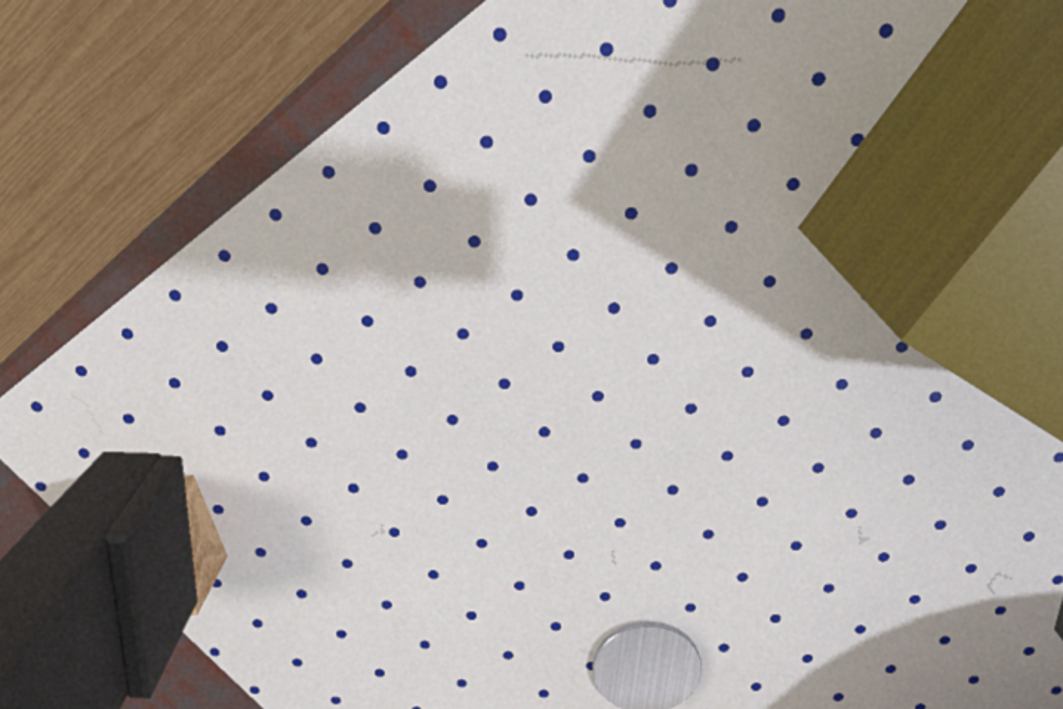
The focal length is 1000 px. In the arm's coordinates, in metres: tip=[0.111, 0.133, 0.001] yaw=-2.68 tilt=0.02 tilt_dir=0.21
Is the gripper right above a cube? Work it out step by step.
Cube: at (1007, 215)
Where the gripper would land: (589, 267)
Error right in the image ≈ 0.049 m
Error up in the image ≈ 0.027 m
Image right, in the arm's axes = (cos(yaw), sin(yaw)) = (cos(-2.68), sin(-2.68)) = (-0.895, -0.445)
Image up, in the arm's axes = (-sin(yaw), cos(yaw)) = (0.445, -0.895)
Move = error right * image right + error up * image up = 0.049 * (-0.895, -0.445) + 0.027 * (0.445, -0.895) = (-0.032, -0.046) m
Target = tip + move = (0.111, 0.133) + (-0.032, -0.046) = (0.079, 0.087) m
Length of the move = sqrt((-0.032)^2 + (-0.046)^2) = 0.056 m
Lined up (within 0.02 m)? 0.056 >= 0.02, so no
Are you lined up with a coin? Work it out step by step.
Coin: at (647, 666)
Where the gripper would land: (589, 267)
Error right in the image ≈ 0.019 m
Error up in the image ≈ -0.092 m
Image right, in the arm's axes = (cos(yaw), sin(yaw)) = (cos(-2.68), sin(-2.68)) = (-0.895, -0.445)
Image up, in the arm's axes = (-sin(yaw), cos(yaw)) = (0.445, -0.895)
Move = error right * image right + error up * image up = 0.019 * (-0.895, -0.445) + (-0.092) * (0.445, -0.895) = (-0.058, 0.074) m
Target = tip + move = (0.111, 0.133) + (-0.058, 0.074) = (0.053, 0.207) m
Length of the move = sqrt((-0.058)^2 + 0.074^2) = 0.094 m
Lined up (within 0.02 m)? 0.094 >= 0.02, so no
